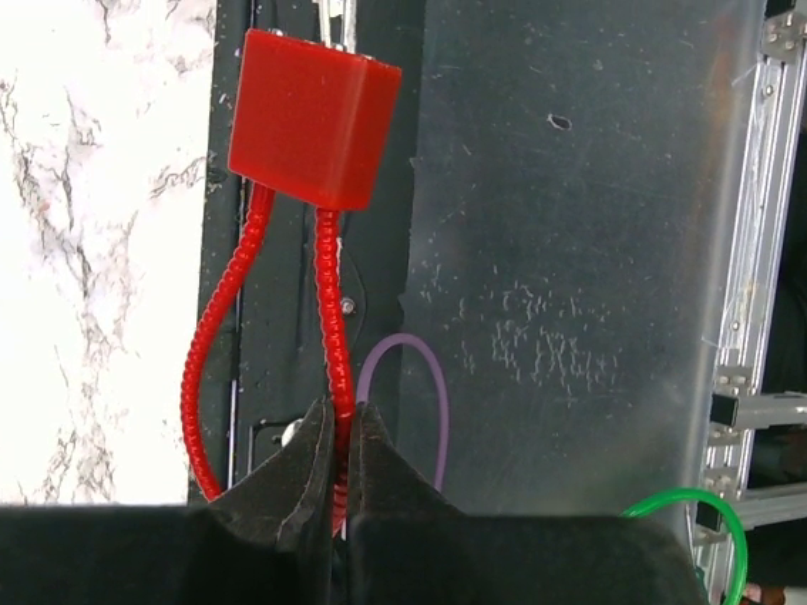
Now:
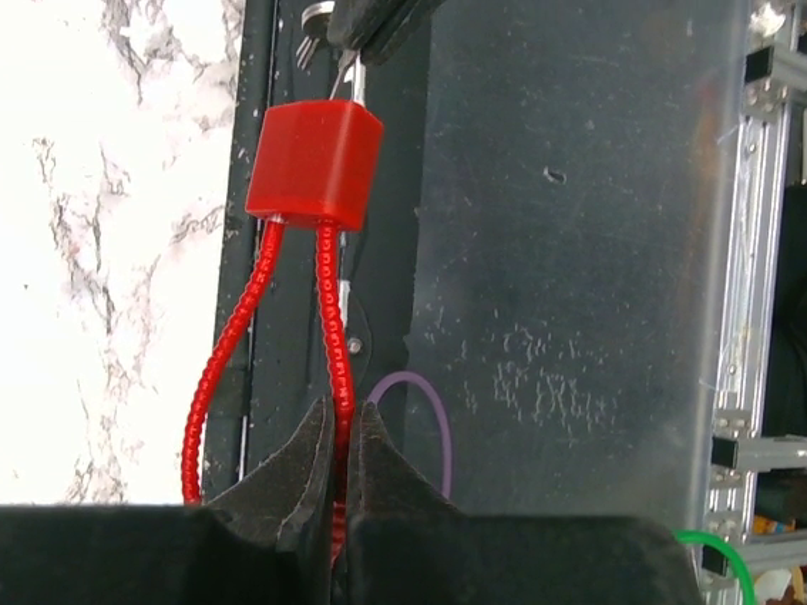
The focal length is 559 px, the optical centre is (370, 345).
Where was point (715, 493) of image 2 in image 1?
[712, 450]
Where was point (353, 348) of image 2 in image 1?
[346, 308]
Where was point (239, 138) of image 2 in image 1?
[220, 82]
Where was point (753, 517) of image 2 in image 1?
[749, 473]
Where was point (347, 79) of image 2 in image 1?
[337, 12]
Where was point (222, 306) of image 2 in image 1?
[207, 266]
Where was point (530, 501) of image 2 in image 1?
[527, 462]
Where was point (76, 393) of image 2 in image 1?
[54, 360]
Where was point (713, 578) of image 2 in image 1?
[706, 533]
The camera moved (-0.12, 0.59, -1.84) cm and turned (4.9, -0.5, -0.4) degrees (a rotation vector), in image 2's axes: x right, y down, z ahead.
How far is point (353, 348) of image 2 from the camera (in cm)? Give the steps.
Match in image 1: (346, 308)
Lens distortion: small
Without the rotation = (346, 308) rotated by (-4.9, 0.5, 0.4) degrees = (351, 356)
Shift in y = 356 − 348 = 8 px, too small to triangulate
Estimated depth ≈ 42.3 cm
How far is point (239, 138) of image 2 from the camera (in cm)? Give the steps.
Match in image 1: (220, 82)
Lens distortion: small
Without the rotation = (220, 82) rotated by (-4.9, 0.5, 0.4) degrees = (232, 138)
Shift in x = 232 − 239 = -7 px, too small to triangulate
Estimated depth ≈ 39.0 cm
